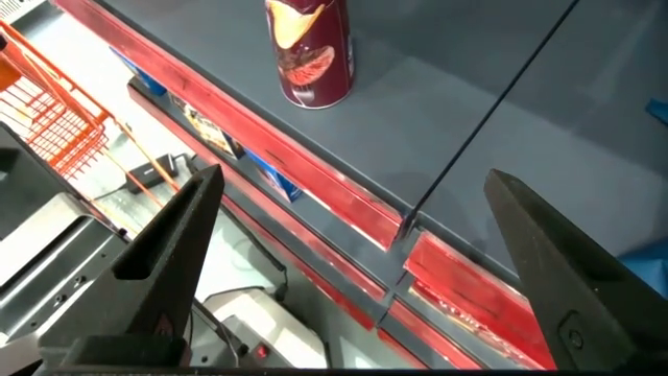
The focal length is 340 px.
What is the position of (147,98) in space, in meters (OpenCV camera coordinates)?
(-0.490, -0.237, 0.924)

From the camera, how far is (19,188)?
0.448 meters

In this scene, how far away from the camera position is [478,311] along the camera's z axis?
0.243 m

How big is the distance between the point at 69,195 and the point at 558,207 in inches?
20.47

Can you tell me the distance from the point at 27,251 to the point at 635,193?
0.581m

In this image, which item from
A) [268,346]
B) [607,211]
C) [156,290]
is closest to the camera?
[156,290]

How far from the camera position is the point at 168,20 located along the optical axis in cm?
38.9

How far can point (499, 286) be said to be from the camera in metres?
0.228

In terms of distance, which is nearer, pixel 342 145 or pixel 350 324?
pixel 342 145

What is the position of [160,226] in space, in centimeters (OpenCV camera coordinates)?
(-4.5, 1.0, 9.2)

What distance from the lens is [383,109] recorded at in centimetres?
30.3

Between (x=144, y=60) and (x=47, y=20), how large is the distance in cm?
230.0

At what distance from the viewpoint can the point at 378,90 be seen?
31.3 centimetres

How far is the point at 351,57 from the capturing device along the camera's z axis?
0.275 m

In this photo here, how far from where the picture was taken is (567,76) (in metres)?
0.300

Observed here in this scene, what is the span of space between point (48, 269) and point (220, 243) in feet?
3.237

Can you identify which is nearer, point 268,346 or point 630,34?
point 630,34
